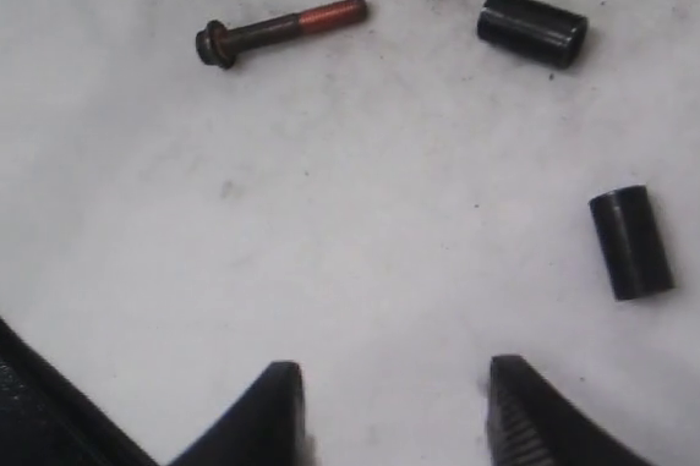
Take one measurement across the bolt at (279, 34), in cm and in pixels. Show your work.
Physical span ~ 7.2 cm
Endpoints: (196, 48), (361, 21)
Span in the image = sqrt((361 - 196)**2 + (48 - 21)**2) = 167 px
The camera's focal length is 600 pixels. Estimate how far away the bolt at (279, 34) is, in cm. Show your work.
Distance from the camera = focal length * physical span / span in the image = 600 * 7.2 / 167 = 25.9 cm
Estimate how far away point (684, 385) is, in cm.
19.3
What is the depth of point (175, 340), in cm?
26.5
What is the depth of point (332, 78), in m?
0.247
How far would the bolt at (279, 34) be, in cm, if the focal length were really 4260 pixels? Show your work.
Distance from the camera = focal length * physical span / span in the image = 4260 * 7.2 / 167 = 183.7 cm
